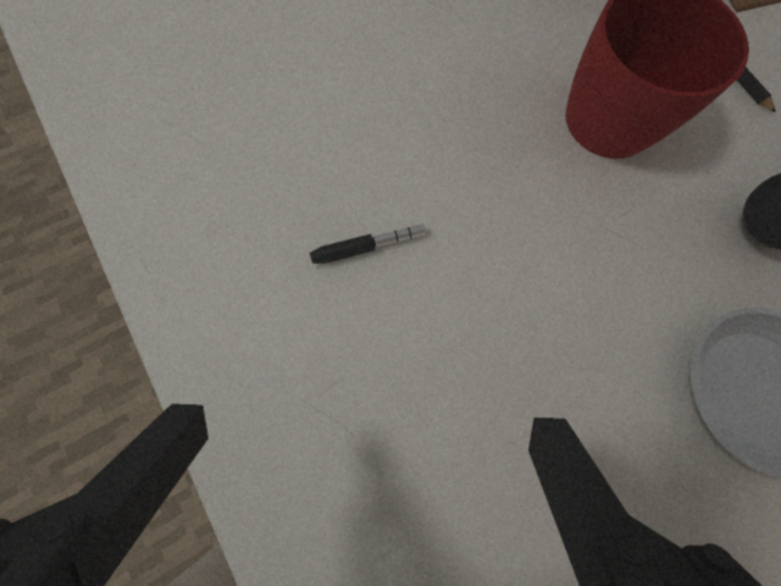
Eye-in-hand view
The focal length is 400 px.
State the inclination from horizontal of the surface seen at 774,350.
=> 1 deg
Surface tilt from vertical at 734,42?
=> 1 deg
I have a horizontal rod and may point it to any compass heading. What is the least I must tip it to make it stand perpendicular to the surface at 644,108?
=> 3 deg
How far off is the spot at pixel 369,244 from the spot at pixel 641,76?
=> 19.9 centimetres
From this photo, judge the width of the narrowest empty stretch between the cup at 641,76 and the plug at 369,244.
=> 10.8 centimetres
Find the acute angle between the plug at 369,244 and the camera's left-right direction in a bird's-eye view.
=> 16 deg
